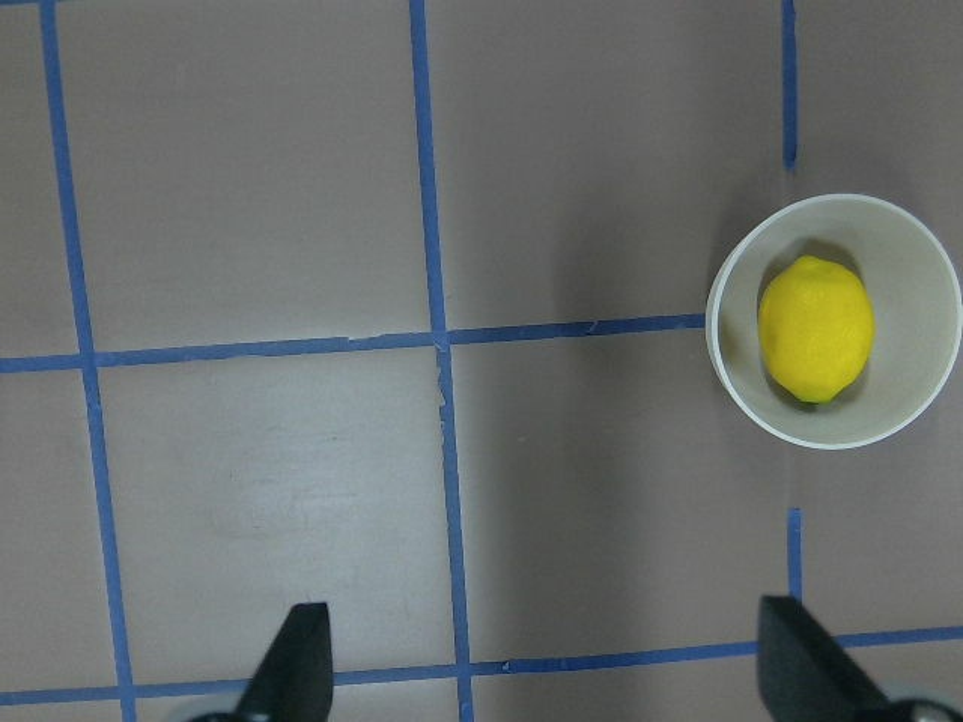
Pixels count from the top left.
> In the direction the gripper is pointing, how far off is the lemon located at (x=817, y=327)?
28 cm.
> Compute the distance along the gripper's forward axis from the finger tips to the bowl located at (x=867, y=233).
29 cm.
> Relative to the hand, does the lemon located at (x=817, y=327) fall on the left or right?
Right.
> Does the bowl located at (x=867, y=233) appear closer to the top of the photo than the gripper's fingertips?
Yes.
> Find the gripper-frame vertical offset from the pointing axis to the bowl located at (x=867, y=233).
Up: 11 cm.
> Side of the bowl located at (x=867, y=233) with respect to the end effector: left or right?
Right.
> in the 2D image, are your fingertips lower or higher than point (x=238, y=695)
Higher.
